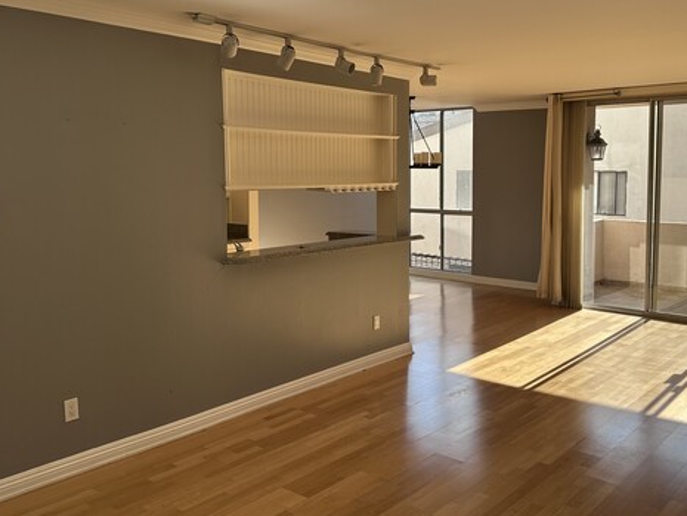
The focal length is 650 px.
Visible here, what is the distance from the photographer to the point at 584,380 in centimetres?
484

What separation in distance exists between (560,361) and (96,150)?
3.87 m

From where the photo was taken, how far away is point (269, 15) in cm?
343

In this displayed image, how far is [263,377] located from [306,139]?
166cm

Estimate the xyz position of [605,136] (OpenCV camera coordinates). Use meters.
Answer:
(2.91, -1.34, 7.07)

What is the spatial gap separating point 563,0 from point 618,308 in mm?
4861

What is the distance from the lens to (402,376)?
5.00 m

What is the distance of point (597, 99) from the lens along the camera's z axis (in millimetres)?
6945

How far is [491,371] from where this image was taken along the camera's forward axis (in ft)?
16.7

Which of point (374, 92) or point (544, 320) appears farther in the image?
point (544, 320)

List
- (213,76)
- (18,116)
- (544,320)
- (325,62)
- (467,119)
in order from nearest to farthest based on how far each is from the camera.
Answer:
(18,116) < (213,76) < (325,62) < (544,320) < (467,119)

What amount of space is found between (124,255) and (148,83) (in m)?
0.95

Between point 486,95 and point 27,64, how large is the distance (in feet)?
17.0

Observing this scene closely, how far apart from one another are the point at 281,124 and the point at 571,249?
167 inches

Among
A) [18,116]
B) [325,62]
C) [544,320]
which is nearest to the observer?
[18,116]

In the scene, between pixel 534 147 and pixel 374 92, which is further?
pixel 534 147

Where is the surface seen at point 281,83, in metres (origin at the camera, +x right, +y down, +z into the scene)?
(-0.41, -1.17, 4.34)

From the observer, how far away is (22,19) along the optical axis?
3.09 m

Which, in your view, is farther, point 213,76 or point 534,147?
point 534,147

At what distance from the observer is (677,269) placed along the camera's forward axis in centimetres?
668

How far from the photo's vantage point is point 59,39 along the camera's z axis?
323 centimetres

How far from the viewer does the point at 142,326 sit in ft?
12.2

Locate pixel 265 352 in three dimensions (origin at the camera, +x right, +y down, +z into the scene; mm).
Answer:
(-514, 621, 4403)
